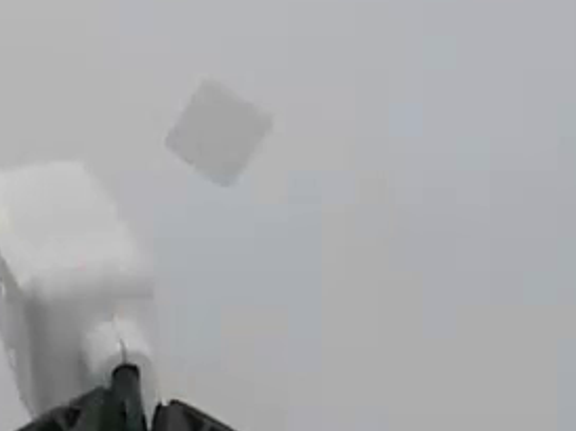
**Pixel (427,200) is how far from the camera?
Options: 27.1 inches | 3.3 inches | 6.6 inches | 13.4 inches**
27.1 inches

**Now find how far pixel (379,297) is from pixel (484,360).
Options: 10.2 inches | 17.6 inches | 3.5 inches | 6.0 inches**
3.5 inches

**What distance is pixel (5,419) from the camera at?
Options: 113.0 inches | 12.2 inches | 53.8 inches | 25.6 inches**
25.6 inches

**How far does the camera sit from pixel (303,165)?
Options: 66.5 inches | 26.7 inches | 42.2 inches**
26.7 inches

**how far is pixel (427,200) from pixel (303,165) in real life
Options: 7.6 inches | 3.6 inches | 15.8 inches**
3.6 inches

